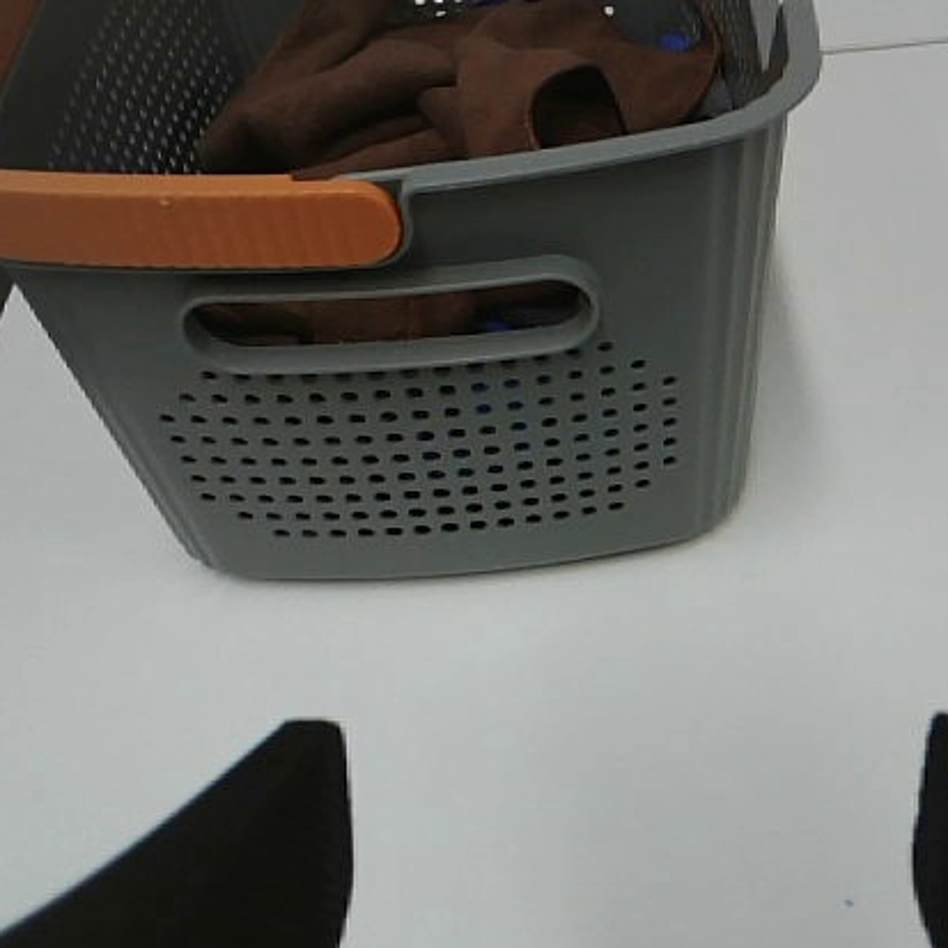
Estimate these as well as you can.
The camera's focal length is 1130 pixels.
To be aimed dead at the orange handle seen at (154, 219), I should move in my camera view up.
To bring the jaws onto the dark brown towel seen at (462, 95) vertically in the wrist view, the gripper should travel 64 millimetres up.
To line up with the grey perforated basket seen at (476, 439), the gripper must shift left.
The left-right offset of the orange handle seen at (154, 219) with respect to the end effector is 121 millimetres to the left.
To line the gripper up with the dark brown towel seen at (462, 95), it needs to move 55 millimetres to the left.
